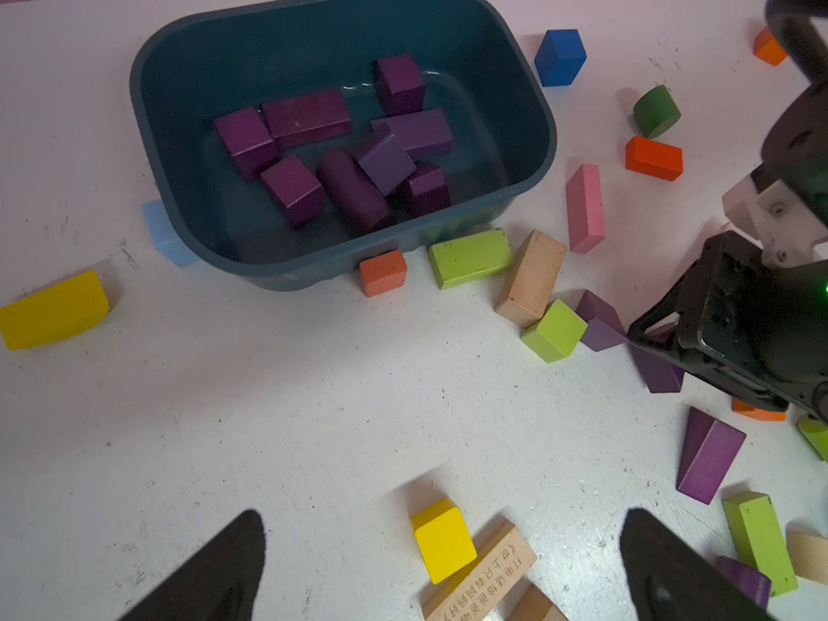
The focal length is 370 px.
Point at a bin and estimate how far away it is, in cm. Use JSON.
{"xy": [176, 142], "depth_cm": 22.8}
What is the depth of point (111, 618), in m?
0.199
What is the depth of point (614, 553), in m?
0.257
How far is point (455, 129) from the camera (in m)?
0.309
